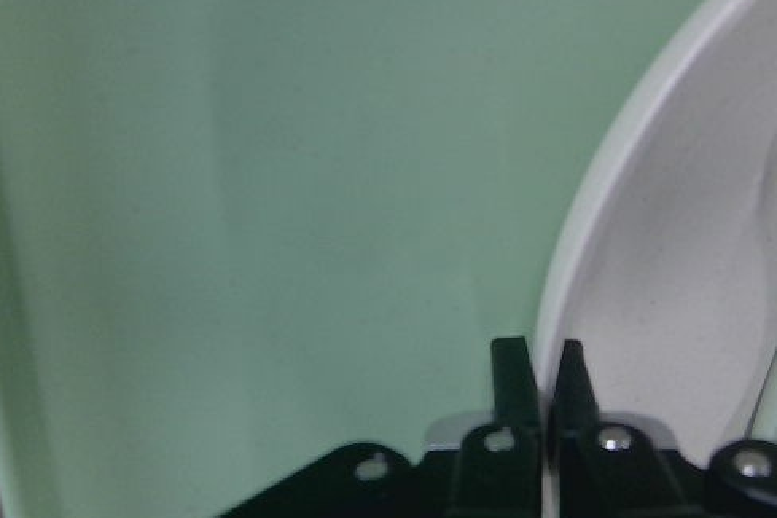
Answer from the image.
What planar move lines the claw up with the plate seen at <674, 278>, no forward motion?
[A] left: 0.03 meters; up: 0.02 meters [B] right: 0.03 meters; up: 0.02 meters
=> B
